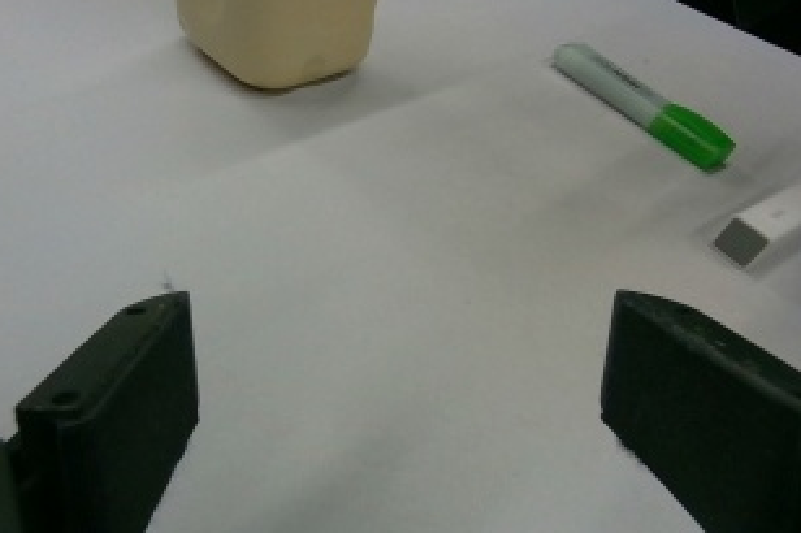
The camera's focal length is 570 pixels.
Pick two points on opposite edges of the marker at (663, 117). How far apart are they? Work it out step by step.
Physical span ≈ 11.8 cm
Opposite edges: (561, 49), (723, 157)
Span in pixels = sqrt((723 - 561)^2 + (157 - 49)^2) = 195 px
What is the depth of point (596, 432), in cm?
18.0
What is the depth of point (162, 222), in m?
0.211
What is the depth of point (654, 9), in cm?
48.6
